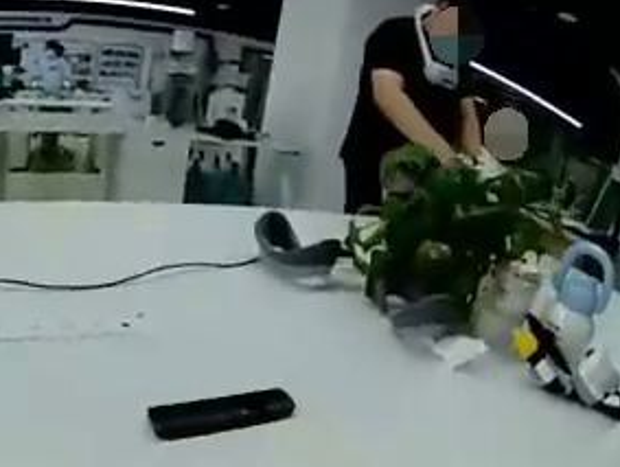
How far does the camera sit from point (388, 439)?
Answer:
It's about 17.4 inches away.
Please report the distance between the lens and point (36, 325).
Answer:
Estimated at 19.1 inches.
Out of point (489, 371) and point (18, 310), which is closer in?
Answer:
Closer: point (18, 310)
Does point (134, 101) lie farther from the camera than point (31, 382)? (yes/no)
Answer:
Yes.
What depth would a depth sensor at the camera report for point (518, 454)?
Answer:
Estimated at 17.7 inches.
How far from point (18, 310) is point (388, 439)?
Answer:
approx 18.9 inches
